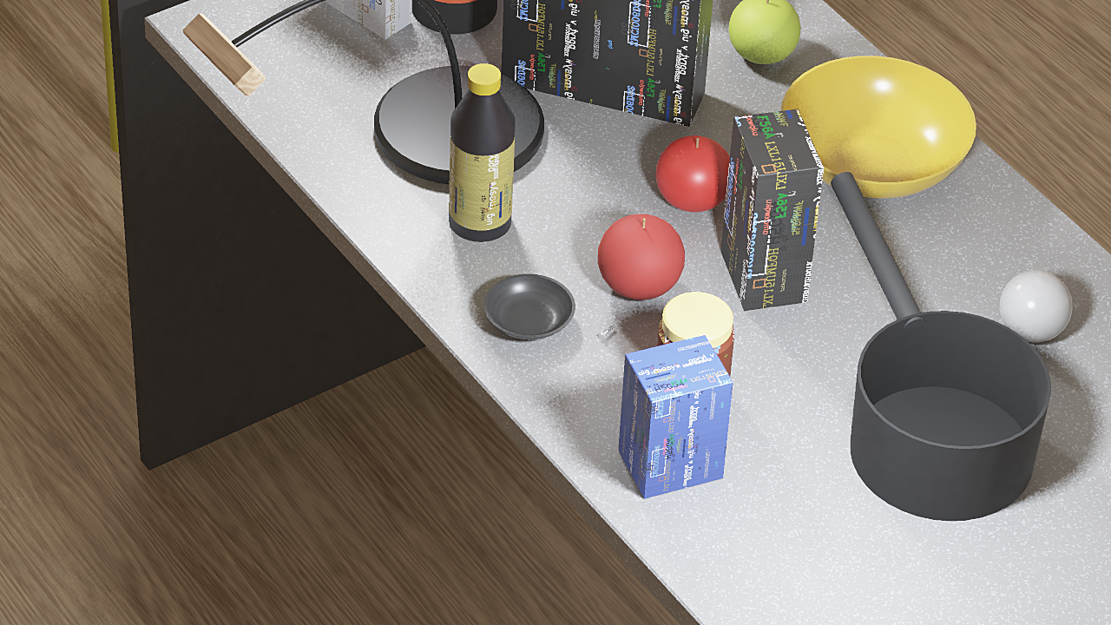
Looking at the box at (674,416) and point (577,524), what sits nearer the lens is the box at (674,416).
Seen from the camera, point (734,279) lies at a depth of 3.21 metres.
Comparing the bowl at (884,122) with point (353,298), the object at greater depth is point (353,298).
